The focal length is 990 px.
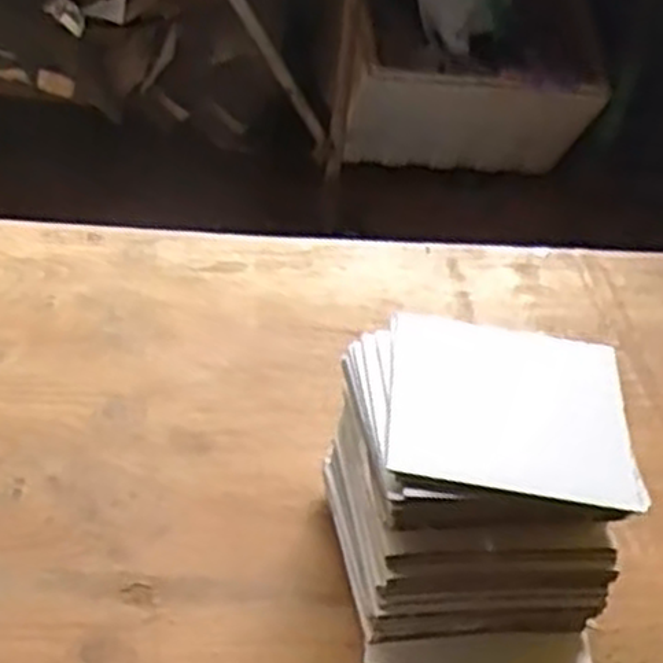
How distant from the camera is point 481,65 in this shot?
229.3 cm

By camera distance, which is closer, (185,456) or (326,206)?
(185,456)

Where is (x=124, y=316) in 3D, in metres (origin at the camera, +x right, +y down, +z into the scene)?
(-0.191, -0.014, 0.902)

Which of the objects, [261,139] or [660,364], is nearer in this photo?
[660,364]

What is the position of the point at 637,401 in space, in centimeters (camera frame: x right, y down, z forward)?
(27.1, 6.4, 90.9)

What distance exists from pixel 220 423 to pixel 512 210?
170.0 centimetres

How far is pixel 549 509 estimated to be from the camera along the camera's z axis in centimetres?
63.8

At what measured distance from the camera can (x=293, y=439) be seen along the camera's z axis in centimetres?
80.7

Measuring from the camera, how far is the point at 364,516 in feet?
2.186

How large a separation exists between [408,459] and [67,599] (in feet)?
0.825

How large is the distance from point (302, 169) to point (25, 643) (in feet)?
5.505

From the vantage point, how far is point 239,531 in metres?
0.726

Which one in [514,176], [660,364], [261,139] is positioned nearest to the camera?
[660,364]

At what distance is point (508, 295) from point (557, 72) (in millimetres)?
1452

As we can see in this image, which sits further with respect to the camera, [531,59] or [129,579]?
[531,59]

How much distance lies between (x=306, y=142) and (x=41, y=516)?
1.537 m

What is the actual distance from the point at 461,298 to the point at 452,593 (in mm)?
412

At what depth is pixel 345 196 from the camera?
2.319 m

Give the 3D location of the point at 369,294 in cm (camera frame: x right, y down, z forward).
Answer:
(3.6, -3.5, 97.9)

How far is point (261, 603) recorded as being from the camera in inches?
26.77

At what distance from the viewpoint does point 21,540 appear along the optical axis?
2.242ft

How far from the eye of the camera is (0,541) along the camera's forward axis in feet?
2.227

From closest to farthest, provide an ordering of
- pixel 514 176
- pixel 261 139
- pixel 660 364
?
pixel 660 364
pixel 261 139
pixel 514 176
